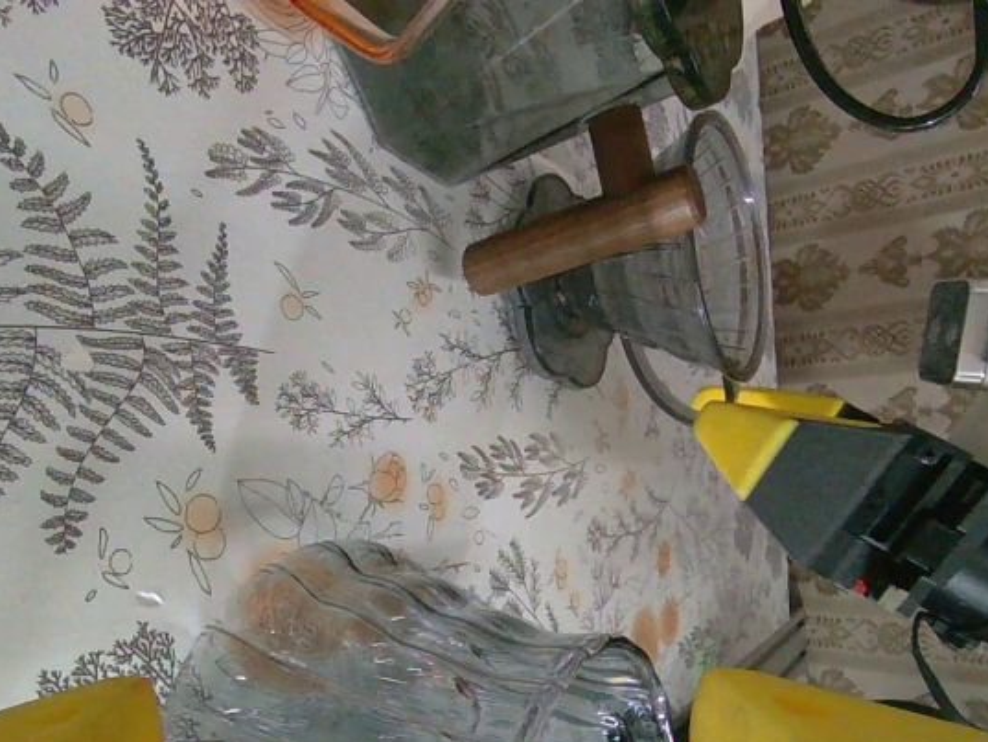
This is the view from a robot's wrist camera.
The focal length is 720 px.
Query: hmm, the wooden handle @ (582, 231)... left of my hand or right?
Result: Right
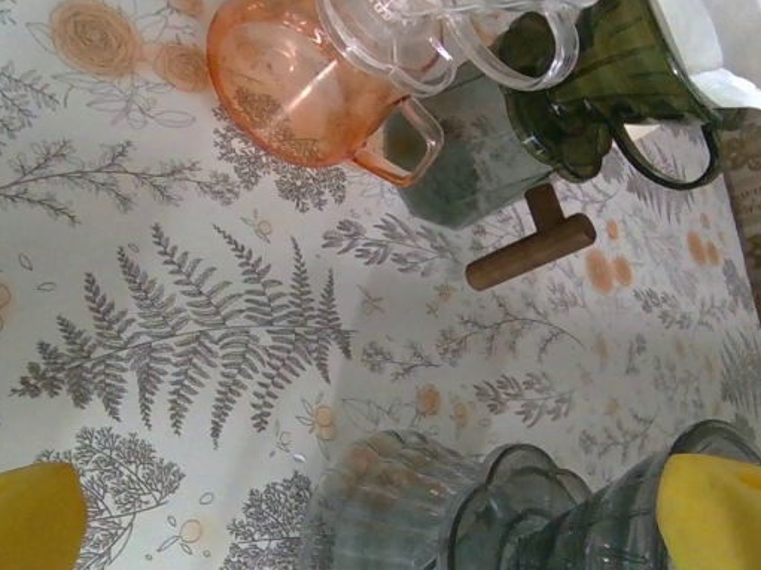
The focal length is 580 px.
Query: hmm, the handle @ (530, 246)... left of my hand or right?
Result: Right
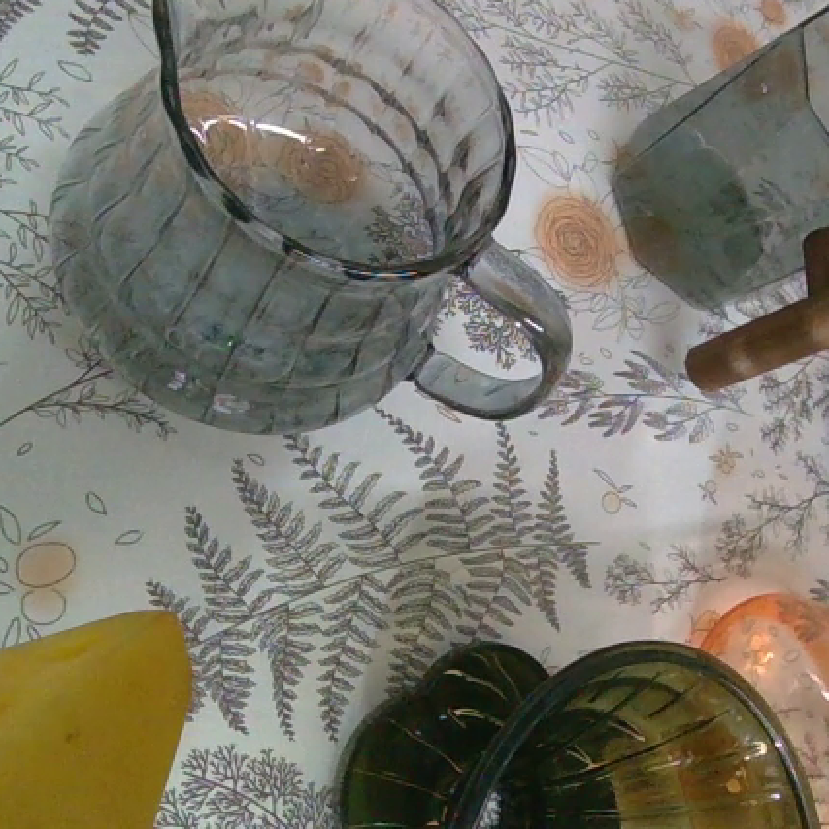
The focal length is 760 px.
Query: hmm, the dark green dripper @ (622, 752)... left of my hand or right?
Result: Right
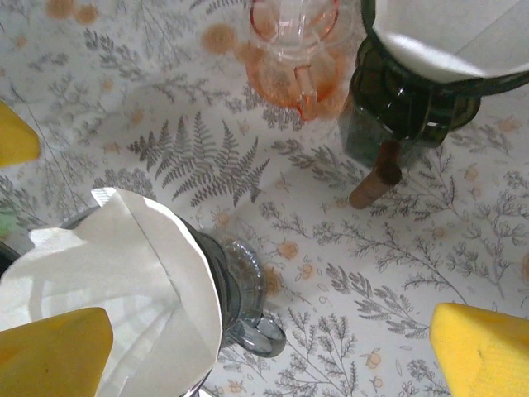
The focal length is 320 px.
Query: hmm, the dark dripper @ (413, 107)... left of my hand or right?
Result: Right
